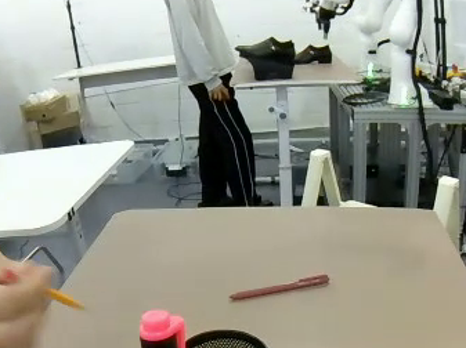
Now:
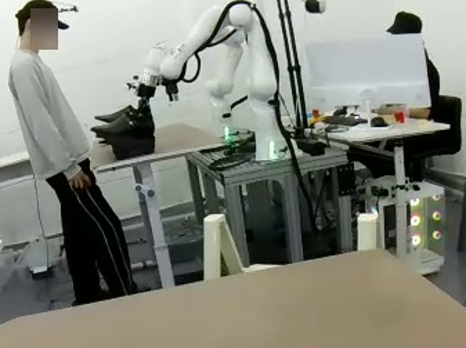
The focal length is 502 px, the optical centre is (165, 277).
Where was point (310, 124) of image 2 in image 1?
[448, 77]
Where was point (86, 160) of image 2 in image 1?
[228, 75]
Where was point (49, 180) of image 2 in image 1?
[191, 87]
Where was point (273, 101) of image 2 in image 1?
[410, 50]
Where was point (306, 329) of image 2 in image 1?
[335, 260]
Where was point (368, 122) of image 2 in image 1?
out of view
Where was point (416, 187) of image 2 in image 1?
out of view
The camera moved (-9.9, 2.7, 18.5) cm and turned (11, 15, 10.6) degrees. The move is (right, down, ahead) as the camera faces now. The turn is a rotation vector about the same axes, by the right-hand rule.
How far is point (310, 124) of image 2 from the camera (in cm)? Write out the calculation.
Same point in image 1: (448, 77)
Lens distortion: too large to triangulate
Depth ≈ 260.0 cm
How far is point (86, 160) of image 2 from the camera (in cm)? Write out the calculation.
Same point in image 1: (228, 75)
Lens distortion: too large to triangulate
Depth ≈ 233.4 cm
